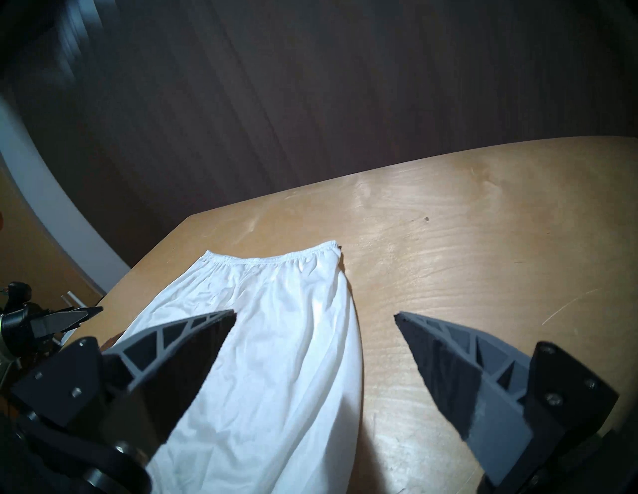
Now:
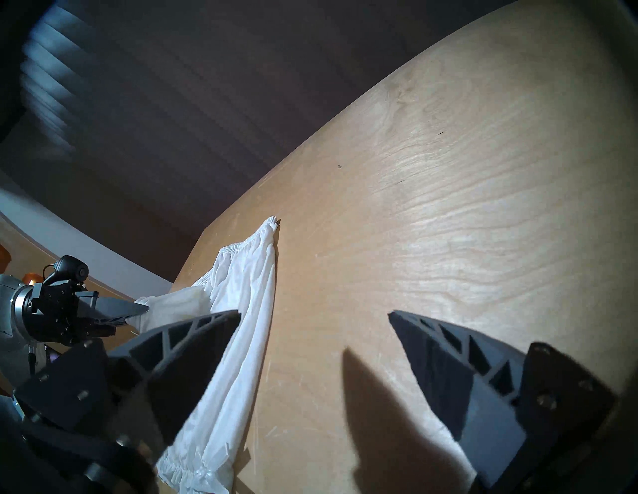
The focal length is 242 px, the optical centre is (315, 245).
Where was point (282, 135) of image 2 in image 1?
[296, 154]
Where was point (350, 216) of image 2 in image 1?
[459, 275]
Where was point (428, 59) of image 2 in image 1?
[510, 156]
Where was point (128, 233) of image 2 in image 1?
[88, 187]
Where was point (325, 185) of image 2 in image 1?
[408, 231]
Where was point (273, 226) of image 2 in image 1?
[338, 252]
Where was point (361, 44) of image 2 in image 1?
[406, 105]
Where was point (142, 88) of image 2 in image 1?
[175, 49]
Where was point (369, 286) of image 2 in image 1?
hidden
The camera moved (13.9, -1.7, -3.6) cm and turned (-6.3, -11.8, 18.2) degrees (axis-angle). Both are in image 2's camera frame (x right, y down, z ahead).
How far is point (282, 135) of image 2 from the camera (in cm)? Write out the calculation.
Same point in image 1: (296, 154)
Lens distortion: small
Without the rotation = (296, 154) rotated by (6.3, 11.8, -18.2) degrees = (312, 127)
Parallax in x = 312 - 282 = 30 px
Pixels from centre = 312 - 315 = -3 px
Depth = (focal length × move right - pixels from centre × move ahead) / parallax = (242 × 13.9 - (-3) × (-3.6)) / 30 = (3363.8 - 10.8) / 30 = 3353 / 30 = 111.8 cm
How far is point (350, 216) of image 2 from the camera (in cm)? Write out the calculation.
Same point in image 1: (459, 275)
Lens distortion: small
Without the rotation = (459, 275) rotated by (6.3, 11.8, -18.2) degrees = (535, 188)
Parallax in x = 535 - 350 = 185 px
Pixels from centre = 535 - 315 = 220 px
Depth = (focal length × move right - pixels from centre × move ahead) / parallax = (242 × 13.9 - 220 × (-3.6)) / 185 = (3363.8 - (-792)) / 185 = 4155.8 / 185 = 22.5 cm
